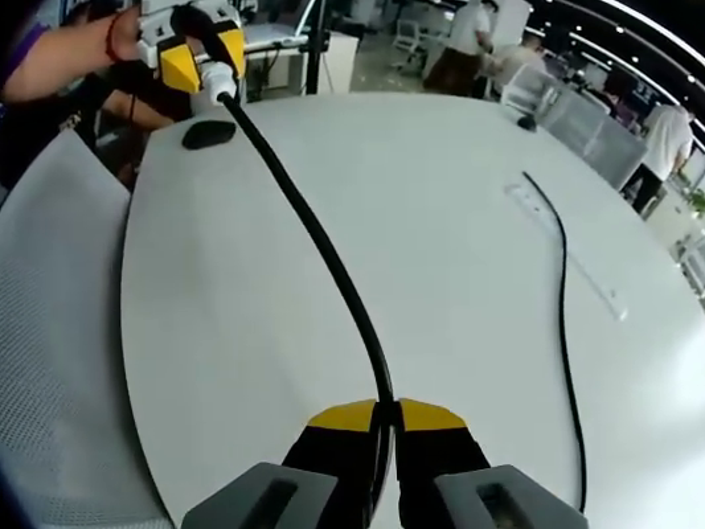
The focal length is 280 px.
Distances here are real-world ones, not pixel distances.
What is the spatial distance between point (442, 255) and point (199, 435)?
11.86 inches

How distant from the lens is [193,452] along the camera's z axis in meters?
0.156

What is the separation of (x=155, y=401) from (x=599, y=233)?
730 mm

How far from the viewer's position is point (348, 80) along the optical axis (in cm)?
175.5

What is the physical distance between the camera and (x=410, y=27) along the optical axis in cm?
317.0

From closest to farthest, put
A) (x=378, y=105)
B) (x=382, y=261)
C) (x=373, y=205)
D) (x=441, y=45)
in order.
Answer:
1. (x=382, y=261)
2. (x=373, y=205)
3. (x=378, y=105)
4. (x=441, y=45)

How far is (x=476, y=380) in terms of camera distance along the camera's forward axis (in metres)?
0.219

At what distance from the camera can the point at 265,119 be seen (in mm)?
477

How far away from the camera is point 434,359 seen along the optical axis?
230mm

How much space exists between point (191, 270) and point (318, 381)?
0.563 ft

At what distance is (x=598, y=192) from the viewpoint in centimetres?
53.6

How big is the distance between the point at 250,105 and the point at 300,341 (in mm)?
545

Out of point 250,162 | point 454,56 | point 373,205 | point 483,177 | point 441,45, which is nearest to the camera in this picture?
point 373,205

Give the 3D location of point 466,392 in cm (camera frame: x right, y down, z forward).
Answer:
(9.7, 11.2, 21.2)

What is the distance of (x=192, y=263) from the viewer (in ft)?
0.864

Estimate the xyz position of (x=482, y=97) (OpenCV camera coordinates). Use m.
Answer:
(1.360, -1.830, 2.420)

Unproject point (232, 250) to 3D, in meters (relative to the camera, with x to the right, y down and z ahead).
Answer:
(-0.128, -0.015, 0.279)

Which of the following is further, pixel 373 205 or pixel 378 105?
pixel 378 105

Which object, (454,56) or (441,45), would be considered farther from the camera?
(441,45)

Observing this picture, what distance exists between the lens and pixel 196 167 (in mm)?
368

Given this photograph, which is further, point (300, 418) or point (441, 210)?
point (441, 210)

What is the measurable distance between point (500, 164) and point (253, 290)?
0.504 m

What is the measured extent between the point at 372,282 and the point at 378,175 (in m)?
0.187
